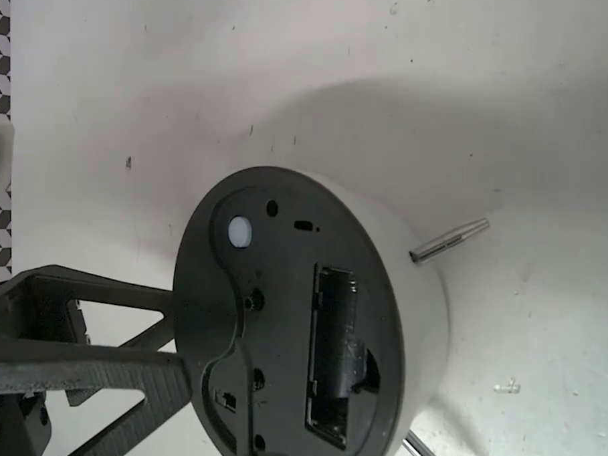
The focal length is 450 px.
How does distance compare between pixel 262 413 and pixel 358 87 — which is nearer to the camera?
pixel 262 413

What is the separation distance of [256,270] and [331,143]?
74mm

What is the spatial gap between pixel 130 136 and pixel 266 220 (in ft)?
0.654

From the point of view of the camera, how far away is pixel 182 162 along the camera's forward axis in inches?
10.79

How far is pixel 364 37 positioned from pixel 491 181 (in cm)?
7.5

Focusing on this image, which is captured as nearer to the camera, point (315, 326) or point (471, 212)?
point (315, 326)

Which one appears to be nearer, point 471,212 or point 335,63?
point 471,212

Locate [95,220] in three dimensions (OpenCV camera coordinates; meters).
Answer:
(-0.172, -0.006, 0.345)

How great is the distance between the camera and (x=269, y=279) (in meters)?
0.158

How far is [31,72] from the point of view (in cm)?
43.7

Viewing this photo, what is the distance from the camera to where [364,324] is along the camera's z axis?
0.139m

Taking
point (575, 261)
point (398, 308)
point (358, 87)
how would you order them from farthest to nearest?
point (358, 87), point (575, 261), point (398, 308)

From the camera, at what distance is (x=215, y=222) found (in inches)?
6.85

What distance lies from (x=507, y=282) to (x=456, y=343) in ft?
0.091

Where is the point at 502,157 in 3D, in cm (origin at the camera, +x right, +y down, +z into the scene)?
(6.4, -2.3, 16.9)

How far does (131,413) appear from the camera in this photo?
145 millimetres

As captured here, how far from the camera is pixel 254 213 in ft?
0.531

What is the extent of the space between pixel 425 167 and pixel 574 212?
48 mm

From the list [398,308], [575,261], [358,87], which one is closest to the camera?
[398,308]

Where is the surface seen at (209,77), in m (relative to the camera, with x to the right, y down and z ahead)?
(-0.057, -0.083, 0.257)

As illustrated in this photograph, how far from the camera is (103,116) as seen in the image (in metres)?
0.334

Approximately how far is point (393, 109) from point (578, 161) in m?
0.063

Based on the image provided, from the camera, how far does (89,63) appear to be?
34.6cm
